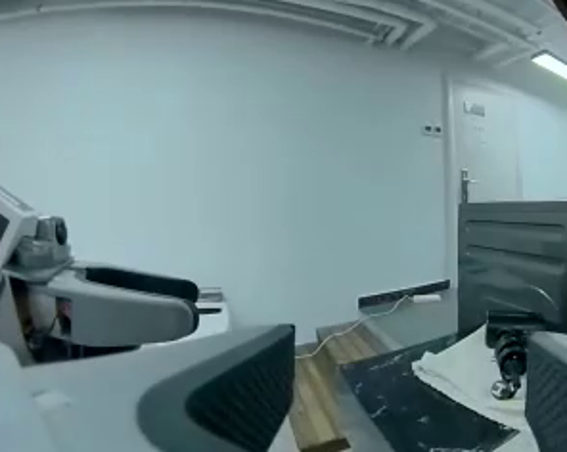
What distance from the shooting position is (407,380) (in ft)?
1.39

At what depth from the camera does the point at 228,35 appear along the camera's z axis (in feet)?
6.38

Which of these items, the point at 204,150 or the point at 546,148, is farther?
the point at 546,148

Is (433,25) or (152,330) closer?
(152,330)

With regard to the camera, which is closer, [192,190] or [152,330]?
[152,330]

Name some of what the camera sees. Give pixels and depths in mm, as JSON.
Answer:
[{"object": "hair dryer", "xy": [510, 359], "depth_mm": 335}]

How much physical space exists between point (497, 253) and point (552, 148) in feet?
10.24

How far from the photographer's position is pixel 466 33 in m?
1.96

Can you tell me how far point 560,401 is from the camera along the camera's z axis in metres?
0.05

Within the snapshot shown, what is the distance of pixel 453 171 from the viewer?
2.26 metres

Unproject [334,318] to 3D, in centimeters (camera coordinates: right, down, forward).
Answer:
(35.6, 71.8, 220.8)

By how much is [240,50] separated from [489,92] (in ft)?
8.00

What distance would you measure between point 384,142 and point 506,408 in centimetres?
216.4

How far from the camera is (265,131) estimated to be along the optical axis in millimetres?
2039

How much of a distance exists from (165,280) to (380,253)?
2.14m

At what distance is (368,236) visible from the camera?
220.2cm

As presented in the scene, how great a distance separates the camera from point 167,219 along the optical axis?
6.573ft

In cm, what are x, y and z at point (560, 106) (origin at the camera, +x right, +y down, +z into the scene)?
(342.9, -154.7, 233.7)
